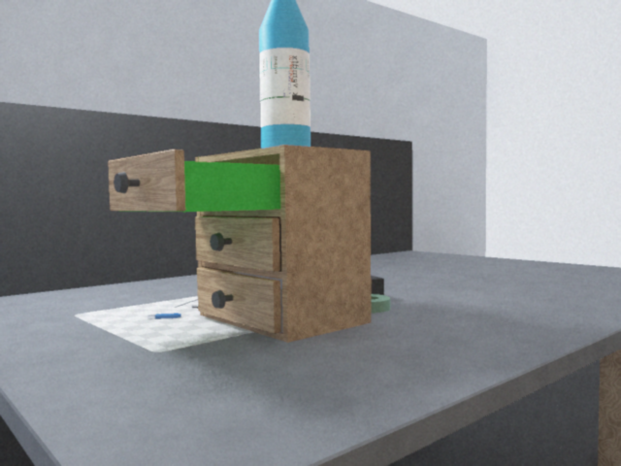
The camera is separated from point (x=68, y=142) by 117.8 centimeters.
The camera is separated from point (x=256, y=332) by 77.0 centimeters.
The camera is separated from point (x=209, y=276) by 84.1 centimeters.
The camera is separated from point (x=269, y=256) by 71.7 centimeters.
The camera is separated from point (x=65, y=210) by 117.9 centimeters.
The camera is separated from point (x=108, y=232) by 124.2 centimeters.
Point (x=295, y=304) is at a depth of 72.1 centimeters.
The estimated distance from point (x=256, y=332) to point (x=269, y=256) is 12.6 centimeters.
